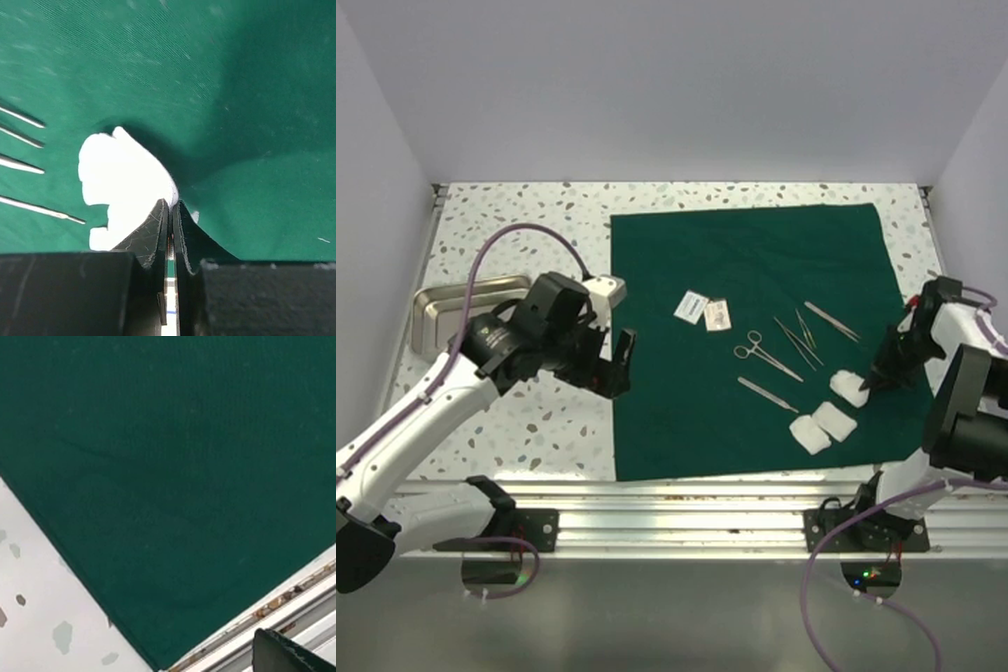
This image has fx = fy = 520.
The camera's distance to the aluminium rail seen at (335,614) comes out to 373 millimetres.
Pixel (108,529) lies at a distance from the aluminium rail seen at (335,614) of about 177 millimetres.
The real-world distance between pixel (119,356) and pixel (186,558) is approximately 128 millimetres.
